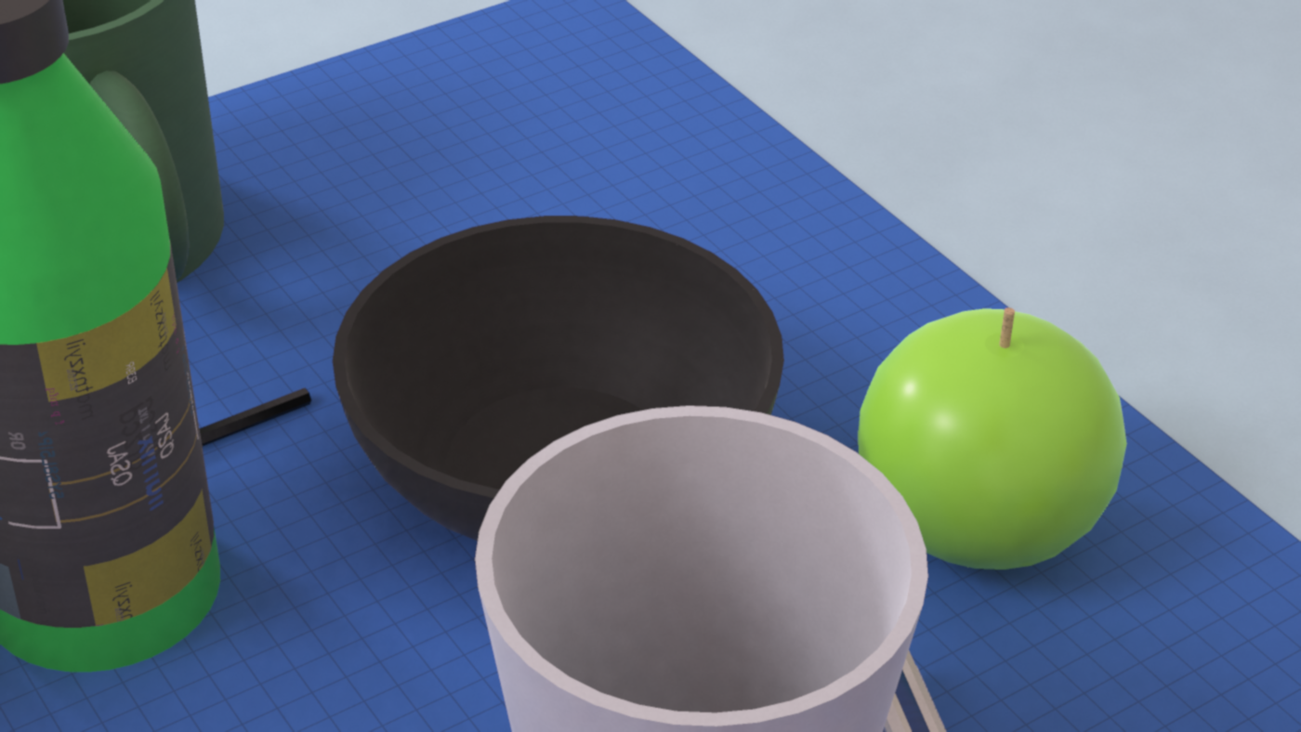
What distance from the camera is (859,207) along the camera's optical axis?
669 mm

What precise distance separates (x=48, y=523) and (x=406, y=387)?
113 mm

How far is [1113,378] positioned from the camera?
2.008ft

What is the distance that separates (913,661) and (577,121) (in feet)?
0.840

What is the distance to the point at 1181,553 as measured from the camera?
1.832ft

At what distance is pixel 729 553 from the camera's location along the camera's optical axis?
46.1 cm

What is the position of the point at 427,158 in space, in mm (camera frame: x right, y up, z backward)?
(-68, 63, -686)

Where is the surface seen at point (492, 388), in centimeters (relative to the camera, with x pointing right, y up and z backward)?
(-4.2, -0.6, -59.3)

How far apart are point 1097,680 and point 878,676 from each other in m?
0.146

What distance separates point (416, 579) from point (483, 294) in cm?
8.5

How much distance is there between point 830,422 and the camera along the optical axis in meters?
0.594

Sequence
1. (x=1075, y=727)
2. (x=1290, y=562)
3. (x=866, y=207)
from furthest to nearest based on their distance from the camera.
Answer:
1. (x=866, y=207)
2. (x=1290, y=562)
3. (x=1075, y=727)

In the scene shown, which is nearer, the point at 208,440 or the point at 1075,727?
the point at 1075,727

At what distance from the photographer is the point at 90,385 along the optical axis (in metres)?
0.472

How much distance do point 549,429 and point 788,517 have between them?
0.476ft

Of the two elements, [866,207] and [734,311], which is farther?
[866,207]

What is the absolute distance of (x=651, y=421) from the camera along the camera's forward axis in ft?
1.453

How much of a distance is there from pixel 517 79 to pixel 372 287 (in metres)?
0.171

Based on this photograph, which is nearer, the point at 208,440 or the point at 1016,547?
the point at 1016,547

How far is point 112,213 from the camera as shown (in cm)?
45.7

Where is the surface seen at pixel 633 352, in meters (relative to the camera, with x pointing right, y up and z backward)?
(-0.005, 0.004, -0.595)

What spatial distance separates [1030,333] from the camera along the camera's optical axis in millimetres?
531

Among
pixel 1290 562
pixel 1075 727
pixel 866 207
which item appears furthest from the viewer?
pixel 866 207
